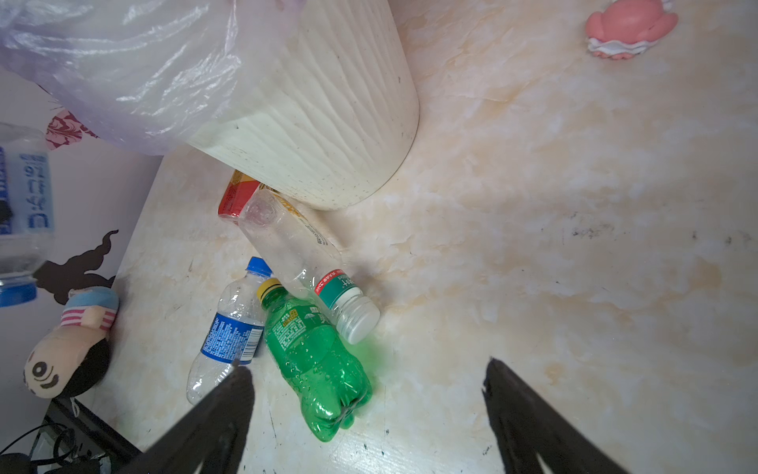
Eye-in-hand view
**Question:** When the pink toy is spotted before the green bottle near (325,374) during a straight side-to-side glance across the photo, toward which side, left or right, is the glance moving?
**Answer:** left

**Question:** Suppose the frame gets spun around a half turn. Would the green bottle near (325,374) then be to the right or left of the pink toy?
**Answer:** right

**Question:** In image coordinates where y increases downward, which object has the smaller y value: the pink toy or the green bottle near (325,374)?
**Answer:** the pink toy

